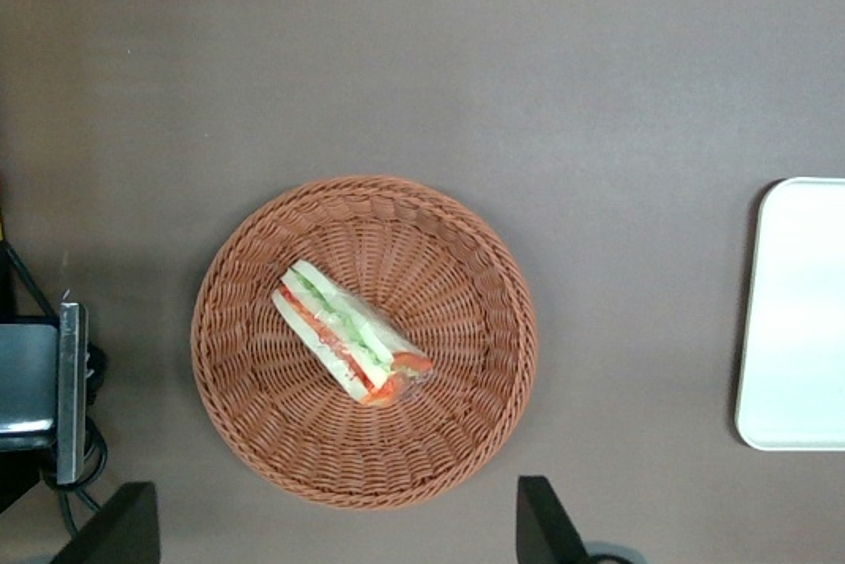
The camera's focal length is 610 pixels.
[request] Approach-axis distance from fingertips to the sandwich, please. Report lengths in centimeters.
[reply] Roughly 30.0 cm
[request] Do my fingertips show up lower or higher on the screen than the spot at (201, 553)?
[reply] Higher
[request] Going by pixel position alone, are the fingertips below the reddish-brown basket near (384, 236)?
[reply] Yes
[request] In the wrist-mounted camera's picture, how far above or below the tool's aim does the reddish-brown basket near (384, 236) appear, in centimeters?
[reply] 2.7 cm up
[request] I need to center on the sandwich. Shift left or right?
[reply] Left
